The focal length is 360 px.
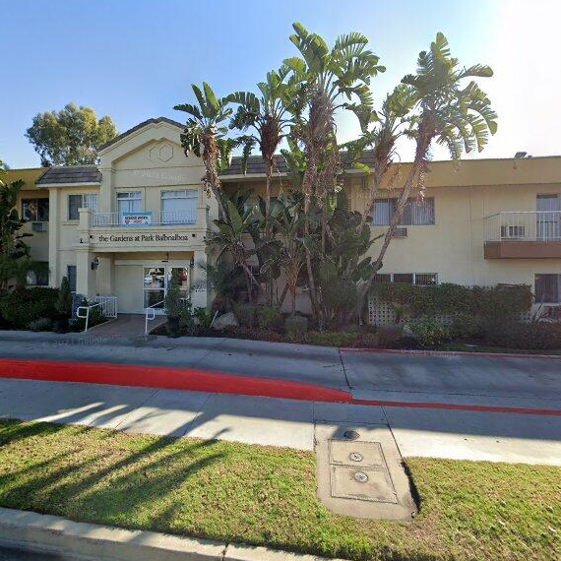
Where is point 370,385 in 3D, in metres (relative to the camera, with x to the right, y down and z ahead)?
(1.66, 1.94, 6.84)

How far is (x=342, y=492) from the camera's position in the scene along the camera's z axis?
3.50 metres

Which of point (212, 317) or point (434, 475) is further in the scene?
point (212, 317)

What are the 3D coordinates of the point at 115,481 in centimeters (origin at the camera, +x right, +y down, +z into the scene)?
(-158, 192, 346)

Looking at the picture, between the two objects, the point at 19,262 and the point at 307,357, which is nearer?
the point at 307,357

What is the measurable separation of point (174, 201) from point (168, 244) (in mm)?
2506

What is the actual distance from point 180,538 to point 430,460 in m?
2.74

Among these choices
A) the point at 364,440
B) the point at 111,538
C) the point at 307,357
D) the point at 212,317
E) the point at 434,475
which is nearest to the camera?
the point at 111,538

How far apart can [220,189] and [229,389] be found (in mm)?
7541

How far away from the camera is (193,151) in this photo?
471 inches

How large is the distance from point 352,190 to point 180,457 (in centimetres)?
1169

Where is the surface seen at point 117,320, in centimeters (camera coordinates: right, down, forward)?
(-597, 145, 1312)

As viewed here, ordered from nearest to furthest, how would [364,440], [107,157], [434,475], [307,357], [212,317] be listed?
[434,475] → [364,440] → [307,357] → [212,317] → [107,157]

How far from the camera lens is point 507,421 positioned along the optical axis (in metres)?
5.34

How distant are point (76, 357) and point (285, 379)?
4980mm

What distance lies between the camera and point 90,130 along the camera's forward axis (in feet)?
86.1

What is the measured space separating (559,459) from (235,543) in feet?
12.6

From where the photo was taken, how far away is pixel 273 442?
14.7ft

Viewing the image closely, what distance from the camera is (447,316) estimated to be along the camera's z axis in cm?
1154

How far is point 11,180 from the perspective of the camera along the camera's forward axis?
15568mm

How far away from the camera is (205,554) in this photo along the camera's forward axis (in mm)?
2665

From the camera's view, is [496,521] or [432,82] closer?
[496,521]

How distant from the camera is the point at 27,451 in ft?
13.2
